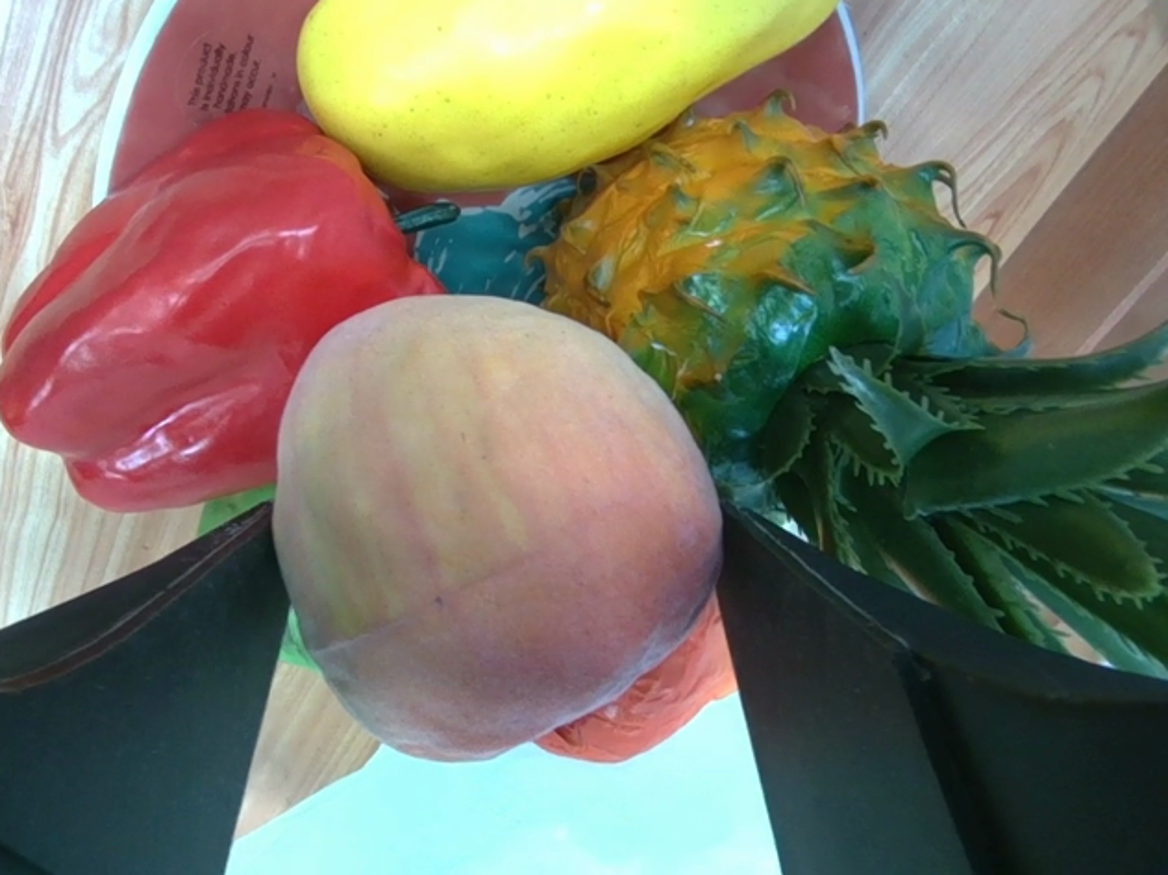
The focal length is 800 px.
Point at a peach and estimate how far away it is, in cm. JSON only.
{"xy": [487, 431], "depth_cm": 11.5}
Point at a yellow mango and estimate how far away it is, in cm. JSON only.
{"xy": [543, 61], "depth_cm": 14.7}
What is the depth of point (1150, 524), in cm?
11.3
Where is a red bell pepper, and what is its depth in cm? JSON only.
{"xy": [191, 302], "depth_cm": 14.1}
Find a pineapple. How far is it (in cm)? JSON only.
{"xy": [728, 265], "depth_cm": 15.0}
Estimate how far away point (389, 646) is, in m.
0.114
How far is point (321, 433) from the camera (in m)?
0.123
